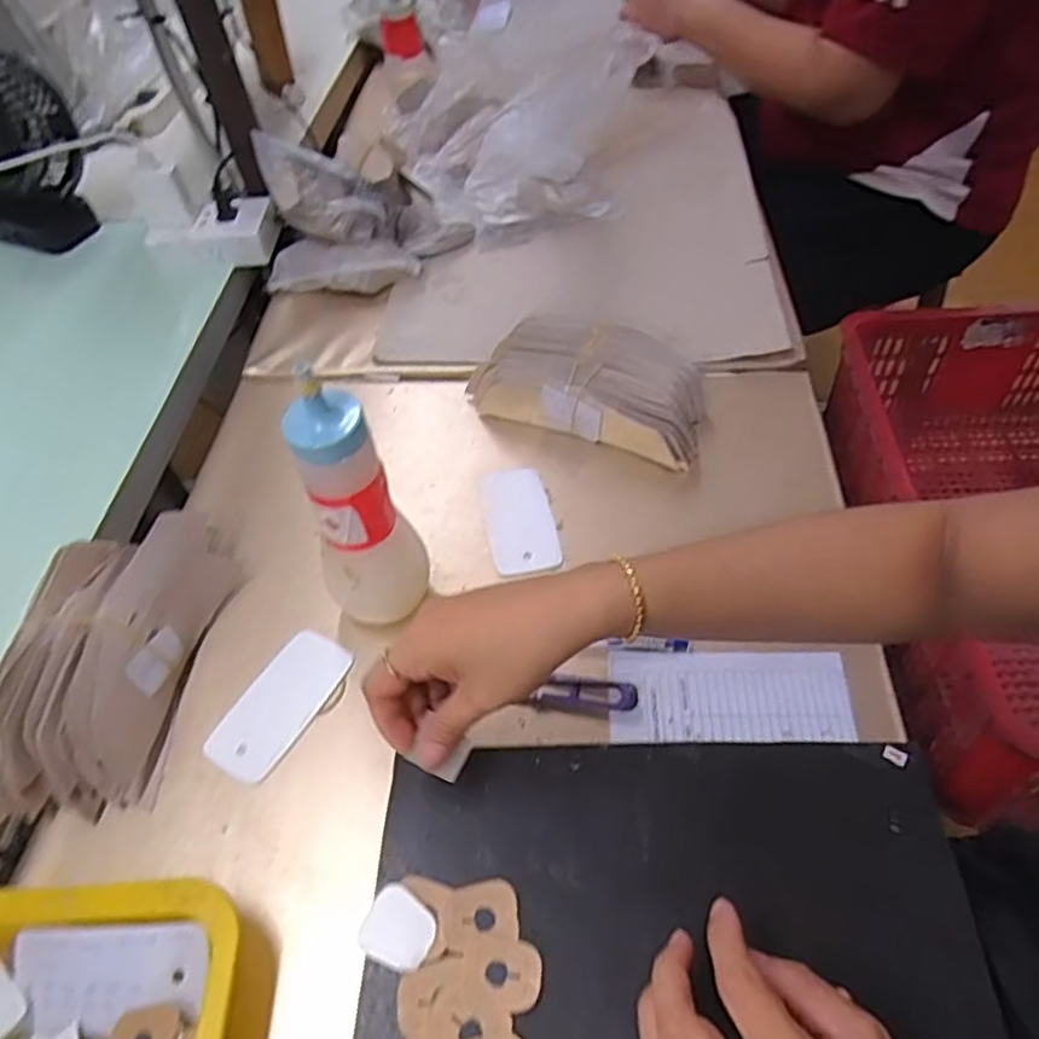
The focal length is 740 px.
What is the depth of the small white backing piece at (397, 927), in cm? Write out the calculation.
Endpoints: (408, 888), (372, 960)
True size ~ 4.2 cm
Size in the image = sqrt((408 - 372)**2 + (960 - 888)**2) = 80 px
Distance from the camera = focal length * true size / size in the image = 740 * 4.2 / 80 = 38.9 cm
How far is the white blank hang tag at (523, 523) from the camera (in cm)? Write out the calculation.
Endpoints: (510, 469), (531, 575)
True size ~ 8.4 cm
Size in the image = sqrt((531 - 510)**2 + (575 - 469)**2) = 108 px
Distance from the camera = focal length * true size / size in the image = 740 * 8.4 / 108 = 57.6 cm
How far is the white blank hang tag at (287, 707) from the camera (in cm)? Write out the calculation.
Endpoints: (336, 642), (223, 771)
True size ~ 11.3 cm
Size in the image = sqrt((336 - 223)**2 + (771 - 642)**2) = 171 px
Distance from the camera = focal length * true size / size in the image = 740 * 11.3 / 171 = 48.9 cm
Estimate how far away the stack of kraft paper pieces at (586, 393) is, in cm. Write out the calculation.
Endpoints: (468, 380), (698, 447)
True size ~ 20.5 cm
Size in the image = sqrt((698 - 468)**2 + (447 - 380)**2) = 240 px
Distance from the camera = focal length * true size / size in the image = 740 * 20.5 / 240 = 63.2 cm
